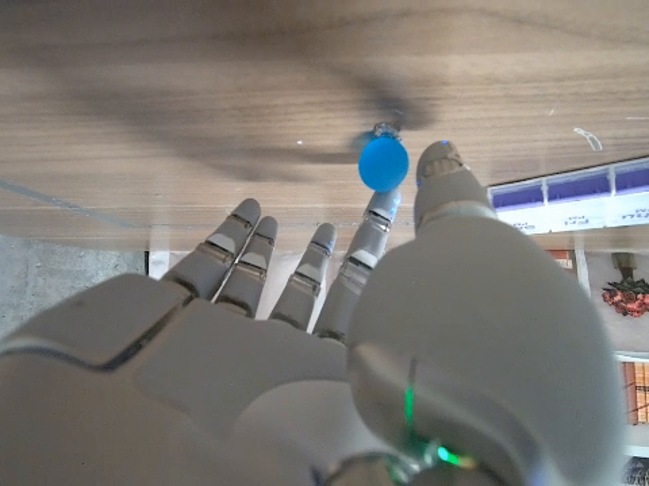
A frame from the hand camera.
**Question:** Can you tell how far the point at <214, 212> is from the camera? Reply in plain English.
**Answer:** That's 11.6 in.

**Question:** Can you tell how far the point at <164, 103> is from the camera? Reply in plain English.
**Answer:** That's 4.7 in.

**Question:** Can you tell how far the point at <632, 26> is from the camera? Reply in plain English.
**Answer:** That's 3.7 in.

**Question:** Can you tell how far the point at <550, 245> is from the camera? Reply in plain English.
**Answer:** That's 21.5 in.

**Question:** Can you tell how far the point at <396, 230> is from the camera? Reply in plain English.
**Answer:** That's 15.3 in.

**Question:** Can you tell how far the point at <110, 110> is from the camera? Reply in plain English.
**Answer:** That's 4.8 in.

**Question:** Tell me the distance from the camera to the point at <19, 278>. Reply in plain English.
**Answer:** It's about 16.7 in away.

